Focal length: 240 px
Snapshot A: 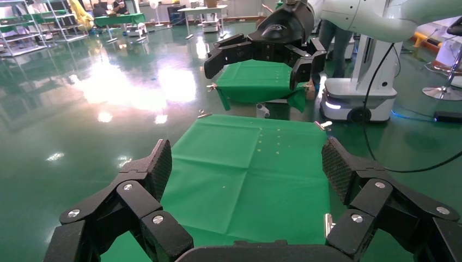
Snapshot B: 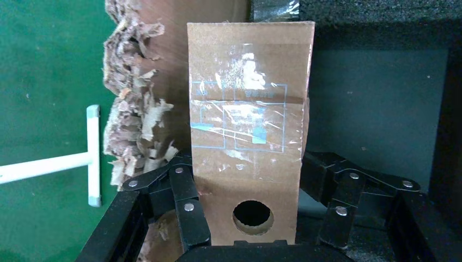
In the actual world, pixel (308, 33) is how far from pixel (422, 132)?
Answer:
30 cm
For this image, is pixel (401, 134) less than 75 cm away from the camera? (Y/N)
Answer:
Y
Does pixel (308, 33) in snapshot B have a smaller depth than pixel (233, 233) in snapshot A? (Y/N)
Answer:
Y
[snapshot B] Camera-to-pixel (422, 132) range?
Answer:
31 cm
